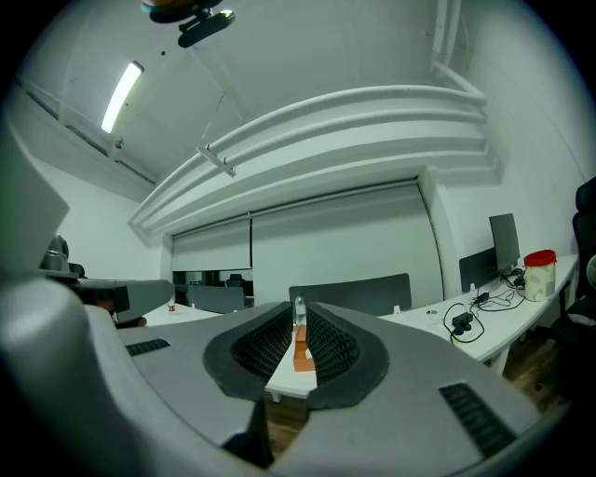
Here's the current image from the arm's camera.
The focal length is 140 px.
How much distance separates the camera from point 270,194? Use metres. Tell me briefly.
Close to 1.32 metres.
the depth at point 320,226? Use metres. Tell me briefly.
Around 1.31 metres.
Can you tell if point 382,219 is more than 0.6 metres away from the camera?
Yes
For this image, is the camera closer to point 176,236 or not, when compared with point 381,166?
No
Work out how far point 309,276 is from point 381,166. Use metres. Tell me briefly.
1.15 metres
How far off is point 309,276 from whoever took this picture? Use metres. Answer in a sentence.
I'd estimate 1.25 metres.
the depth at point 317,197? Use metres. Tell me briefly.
Depth: 1.37 metres.
